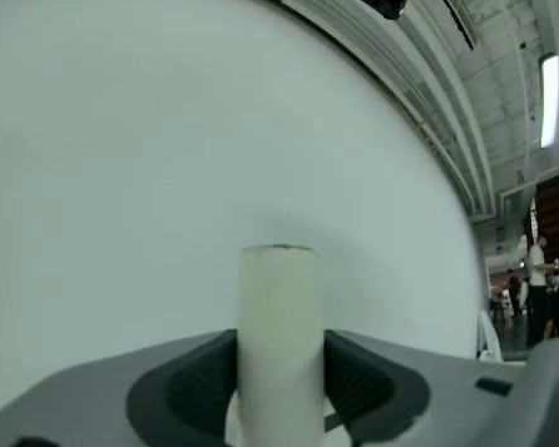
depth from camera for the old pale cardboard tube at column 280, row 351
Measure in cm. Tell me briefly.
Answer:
About 8.7 centimeters.
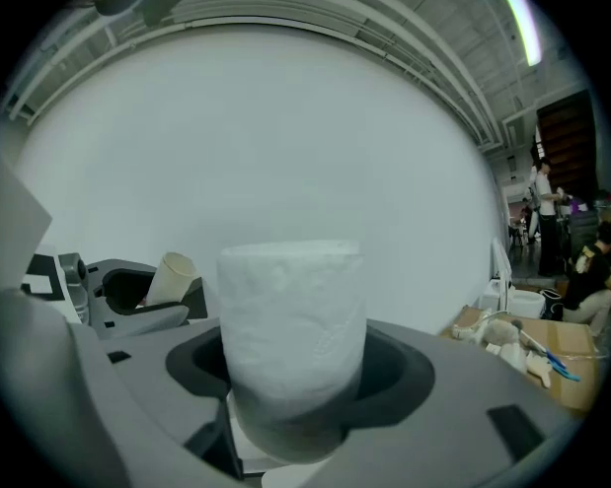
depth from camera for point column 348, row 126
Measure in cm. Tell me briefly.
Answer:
About 42.7 centimeters.
